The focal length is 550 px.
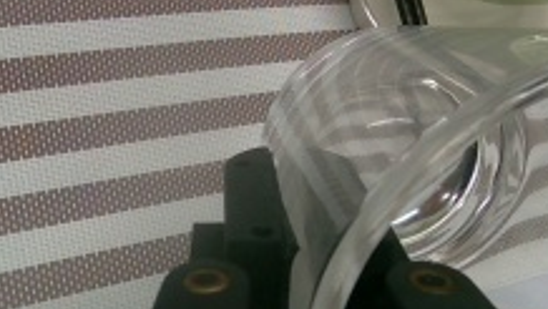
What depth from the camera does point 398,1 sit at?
21.7cm

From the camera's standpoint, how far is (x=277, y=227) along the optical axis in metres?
0.08

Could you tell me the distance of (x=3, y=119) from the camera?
0.552ft

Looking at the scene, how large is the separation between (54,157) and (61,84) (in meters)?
0.03

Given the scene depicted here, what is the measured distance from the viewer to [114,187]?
178mm

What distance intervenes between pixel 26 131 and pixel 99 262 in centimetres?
4.9

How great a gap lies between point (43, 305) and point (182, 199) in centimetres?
5.6

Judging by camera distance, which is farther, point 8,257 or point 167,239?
point 167,239

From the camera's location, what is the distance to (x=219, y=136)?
0.646ft

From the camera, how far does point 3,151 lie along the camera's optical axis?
0.546ft

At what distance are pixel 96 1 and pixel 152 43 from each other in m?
0.02

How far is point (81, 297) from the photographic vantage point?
0.17 m

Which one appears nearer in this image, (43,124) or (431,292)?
(431,292)

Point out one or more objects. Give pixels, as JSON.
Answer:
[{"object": "glass", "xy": [403, 172]}]

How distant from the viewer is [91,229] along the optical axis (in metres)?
0.17

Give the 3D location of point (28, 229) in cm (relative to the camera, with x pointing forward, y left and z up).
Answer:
(16.5, 7.7, -2.4)

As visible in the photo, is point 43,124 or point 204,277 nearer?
point 204,277

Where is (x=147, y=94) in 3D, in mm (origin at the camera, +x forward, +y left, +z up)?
(189, 45, 21)
